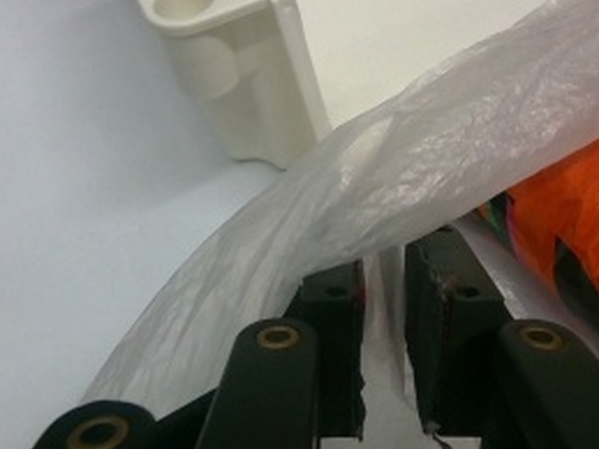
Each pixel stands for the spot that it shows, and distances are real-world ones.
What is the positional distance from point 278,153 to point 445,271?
0.366ft

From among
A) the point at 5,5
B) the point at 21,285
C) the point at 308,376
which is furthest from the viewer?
the point at 5,5

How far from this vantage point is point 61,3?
0.28m

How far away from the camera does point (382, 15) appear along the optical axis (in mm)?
245

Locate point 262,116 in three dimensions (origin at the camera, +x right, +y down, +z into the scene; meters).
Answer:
(-0.012, -0.035, 0.168)

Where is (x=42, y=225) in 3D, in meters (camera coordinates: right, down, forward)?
(-0.099, 0.001, 0.201)

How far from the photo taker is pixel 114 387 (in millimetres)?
153

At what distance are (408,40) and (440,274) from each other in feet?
0.58

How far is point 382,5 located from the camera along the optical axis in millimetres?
249

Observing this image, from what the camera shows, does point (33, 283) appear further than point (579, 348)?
Yes

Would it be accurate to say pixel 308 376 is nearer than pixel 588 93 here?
Yes

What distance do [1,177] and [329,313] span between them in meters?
0.19

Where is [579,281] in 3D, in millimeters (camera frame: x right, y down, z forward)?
(77, 16, 133)

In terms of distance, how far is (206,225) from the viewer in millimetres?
190

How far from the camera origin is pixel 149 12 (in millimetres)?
129

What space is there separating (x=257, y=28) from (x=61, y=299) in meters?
0.12

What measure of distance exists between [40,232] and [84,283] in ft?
0.11

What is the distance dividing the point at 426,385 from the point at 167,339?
9.4 centimetres

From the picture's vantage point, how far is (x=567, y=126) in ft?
0.39

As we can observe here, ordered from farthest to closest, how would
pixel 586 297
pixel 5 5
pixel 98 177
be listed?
1. pixel 5 5
2. pixel 98 177
3. pixel 586 297

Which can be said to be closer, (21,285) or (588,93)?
(588,93)

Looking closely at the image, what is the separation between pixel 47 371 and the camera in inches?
6.57

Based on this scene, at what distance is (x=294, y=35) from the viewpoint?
0.13 meters
